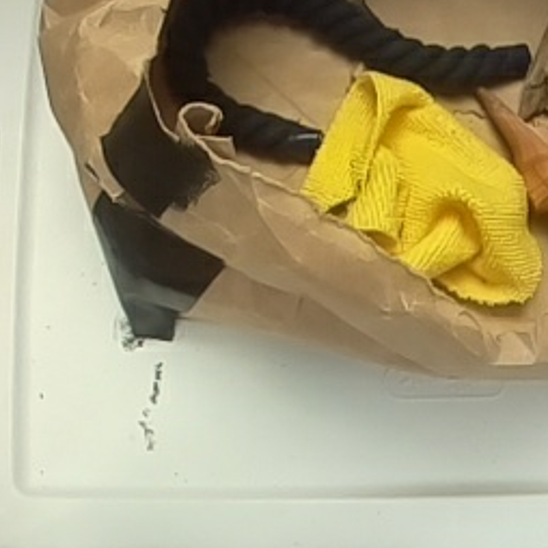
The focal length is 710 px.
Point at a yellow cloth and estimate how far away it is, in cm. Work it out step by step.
Location: (419, 184)
Edge pixels: (332, 122), (541, 261)
Size in pixels = √((541 - 332)² + (261 - 122)²) = 251 px
Actual size ≈ 9.7 cm
Depth = focal length × actual size / size in pixels = 710 × 9.7 / 251 = 27.4 cm
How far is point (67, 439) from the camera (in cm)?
28.2
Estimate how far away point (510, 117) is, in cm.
28.4
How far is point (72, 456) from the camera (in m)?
0.282
